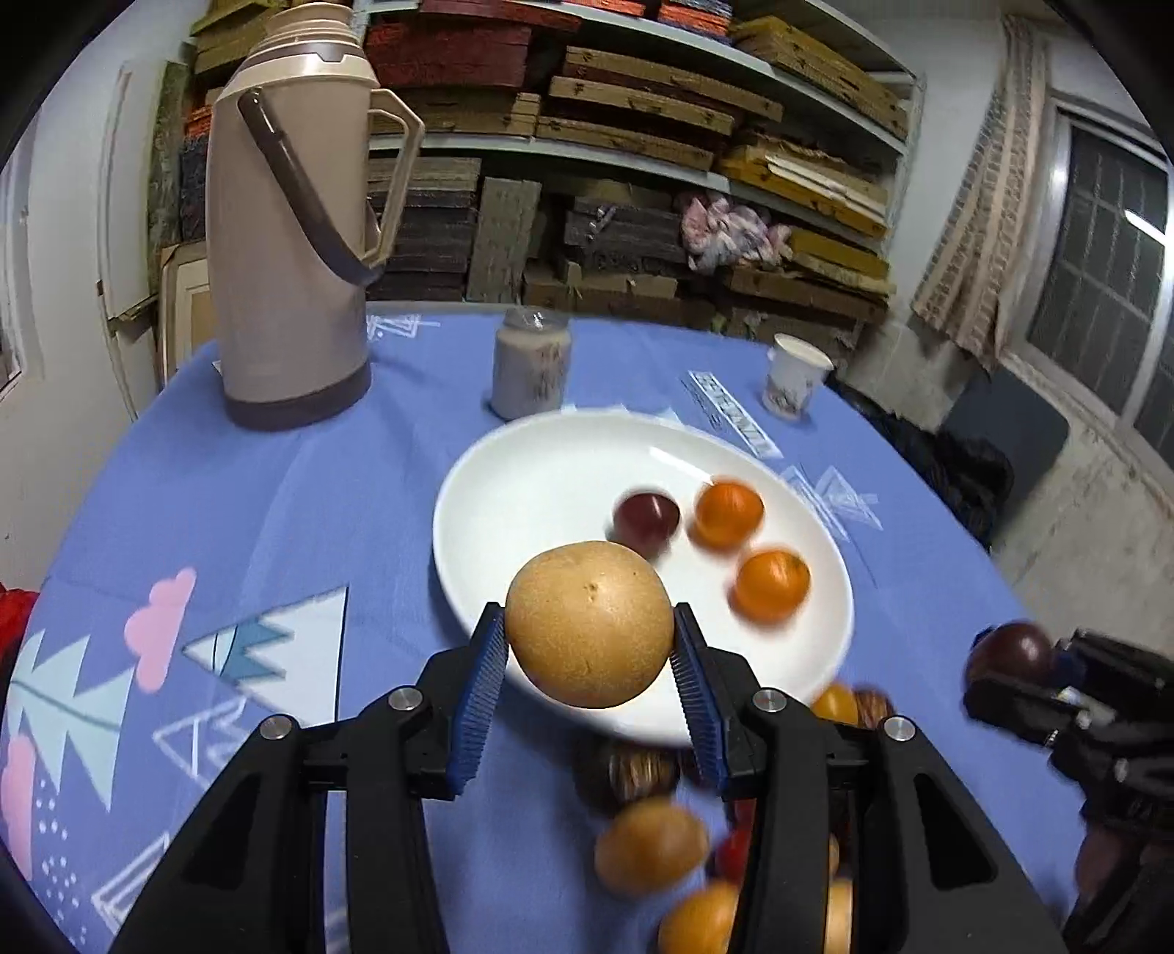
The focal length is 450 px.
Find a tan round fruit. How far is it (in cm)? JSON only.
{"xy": [588, 610], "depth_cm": 10.2}
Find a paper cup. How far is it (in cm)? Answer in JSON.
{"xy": [800, 365], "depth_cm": 45.1}
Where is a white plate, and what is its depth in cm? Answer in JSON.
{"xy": [544, 481], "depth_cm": 31.1}
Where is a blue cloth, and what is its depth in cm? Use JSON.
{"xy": [275, 518], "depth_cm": 25.2}
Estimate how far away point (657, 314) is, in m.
1.34
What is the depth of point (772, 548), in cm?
24.7
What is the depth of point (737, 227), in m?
1.15
